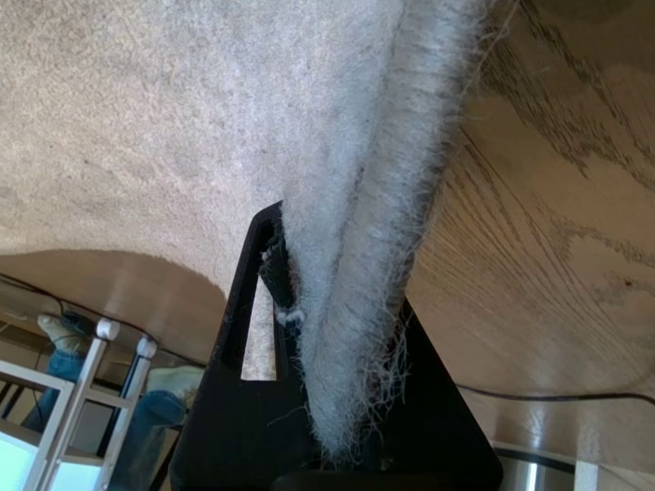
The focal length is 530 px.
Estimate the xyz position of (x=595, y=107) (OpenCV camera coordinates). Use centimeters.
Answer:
(11.1, -5.8, 23.7)

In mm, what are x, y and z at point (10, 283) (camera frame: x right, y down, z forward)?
(-722, 88, 1130)

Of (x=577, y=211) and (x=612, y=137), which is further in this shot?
(x=577, y=211)

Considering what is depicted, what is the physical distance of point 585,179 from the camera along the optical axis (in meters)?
0.283

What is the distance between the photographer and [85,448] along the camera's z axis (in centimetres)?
119.3

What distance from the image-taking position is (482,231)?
359 mm

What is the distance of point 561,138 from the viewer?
260mm

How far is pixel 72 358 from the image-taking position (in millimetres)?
1539

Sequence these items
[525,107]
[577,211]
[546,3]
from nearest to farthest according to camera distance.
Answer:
[546,3] < [525,107] < [577,211]

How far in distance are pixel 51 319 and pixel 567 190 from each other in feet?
5.033

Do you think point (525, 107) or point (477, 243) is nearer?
point (525, 107)

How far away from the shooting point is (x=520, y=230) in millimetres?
345

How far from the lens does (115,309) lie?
1062 mm

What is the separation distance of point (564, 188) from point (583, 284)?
0.405 ft

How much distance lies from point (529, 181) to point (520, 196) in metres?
0.018

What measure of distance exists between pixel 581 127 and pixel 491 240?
0.420 feet

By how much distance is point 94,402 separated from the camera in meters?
1.189

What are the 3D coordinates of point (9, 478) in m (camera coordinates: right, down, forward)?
(-0.790, 0.581, 1.230)

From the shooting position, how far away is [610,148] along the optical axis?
0.258 meters

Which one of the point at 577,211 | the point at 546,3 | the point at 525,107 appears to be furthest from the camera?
the point at 577,211

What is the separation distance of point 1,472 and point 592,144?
1502 millimetres

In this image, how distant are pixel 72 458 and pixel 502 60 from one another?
4.028ft
